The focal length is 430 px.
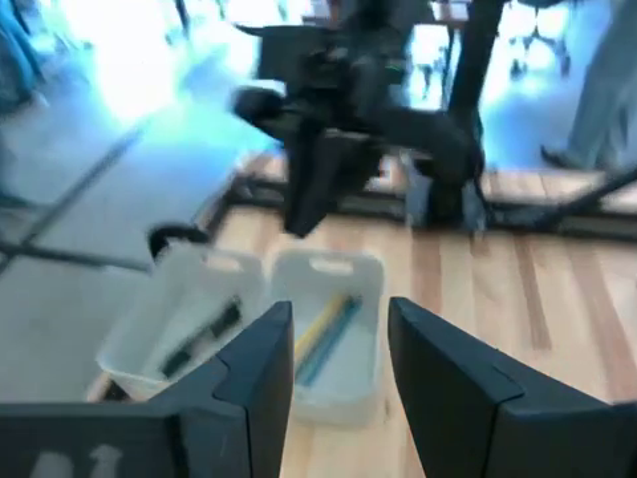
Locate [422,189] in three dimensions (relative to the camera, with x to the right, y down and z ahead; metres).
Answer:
(0.175, -0.084, 0.738)

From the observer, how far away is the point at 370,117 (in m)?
0.290

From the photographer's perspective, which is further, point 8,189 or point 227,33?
point 227,33

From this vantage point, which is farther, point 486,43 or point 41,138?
point 41,138

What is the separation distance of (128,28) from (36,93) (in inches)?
58.53

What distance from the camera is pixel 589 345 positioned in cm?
53.2

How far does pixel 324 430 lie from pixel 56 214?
2.237 meters

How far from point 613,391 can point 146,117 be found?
312.0cm

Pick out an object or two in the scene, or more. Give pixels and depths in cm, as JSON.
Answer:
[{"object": "pens", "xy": [203, 337], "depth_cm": 54.2}, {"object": "pencils", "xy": [328, 339], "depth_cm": 54.7}]

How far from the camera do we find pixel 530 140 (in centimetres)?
250.8

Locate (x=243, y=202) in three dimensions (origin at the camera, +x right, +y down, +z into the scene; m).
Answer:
(-0.132, -0.064, 0.752)

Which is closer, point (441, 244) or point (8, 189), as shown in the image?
point (441, 244)

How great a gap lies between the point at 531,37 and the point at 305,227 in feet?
12.644

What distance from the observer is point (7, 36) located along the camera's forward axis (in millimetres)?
2933

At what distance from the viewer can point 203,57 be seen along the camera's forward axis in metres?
3.810

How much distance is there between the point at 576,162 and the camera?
222.1 centimetres

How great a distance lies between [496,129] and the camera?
8.625ft

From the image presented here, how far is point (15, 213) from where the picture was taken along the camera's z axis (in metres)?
2.208
